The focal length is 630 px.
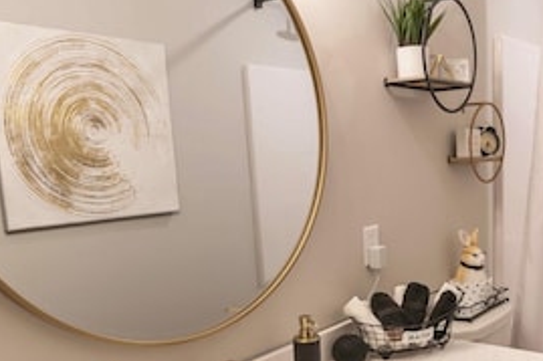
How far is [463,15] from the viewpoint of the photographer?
2212mm

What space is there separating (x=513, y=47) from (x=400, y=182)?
955mm

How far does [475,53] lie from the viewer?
7.23 feet

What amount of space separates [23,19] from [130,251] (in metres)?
0.42

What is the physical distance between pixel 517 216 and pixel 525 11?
0.88 m

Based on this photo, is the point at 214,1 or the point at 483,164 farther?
the point at 483,164

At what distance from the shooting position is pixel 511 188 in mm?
2451

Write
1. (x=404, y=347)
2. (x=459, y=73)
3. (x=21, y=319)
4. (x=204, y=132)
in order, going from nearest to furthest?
(x=21, y=319), (x=204, y=132), (x=404, y=347), (x=459, y=73)

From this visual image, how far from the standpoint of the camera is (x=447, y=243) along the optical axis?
216cm

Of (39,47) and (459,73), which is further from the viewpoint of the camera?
(459,73)

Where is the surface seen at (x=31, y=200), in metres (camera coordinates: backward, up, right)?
(-1.15, -0.04, -0.38)

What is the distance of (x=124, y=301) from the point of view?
1.26m

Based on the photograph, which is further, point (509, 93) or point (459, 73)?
point (509, 93)

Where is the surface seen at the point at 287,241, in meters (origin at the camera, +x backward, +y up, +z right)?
(-1.56, -0.15, 0.05)

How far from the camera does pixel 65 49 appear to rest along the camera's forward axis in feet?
3.98

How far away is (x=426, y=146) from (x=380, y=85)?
309 mm

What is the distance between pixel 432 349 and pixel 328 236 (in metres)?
0.45

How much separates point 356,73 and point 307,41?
0.74 feet

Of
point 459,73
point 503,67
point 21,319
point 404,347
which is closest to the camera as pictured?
point 21,319

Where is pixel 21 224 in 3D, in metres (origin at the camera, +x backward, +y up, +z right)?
(-1.14, -0.08, -0.39)

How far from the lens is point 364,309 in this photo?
5.58 feet

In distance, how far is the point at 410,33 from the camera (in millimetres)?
1840

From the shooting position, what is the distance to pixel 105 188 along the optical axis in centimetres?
125
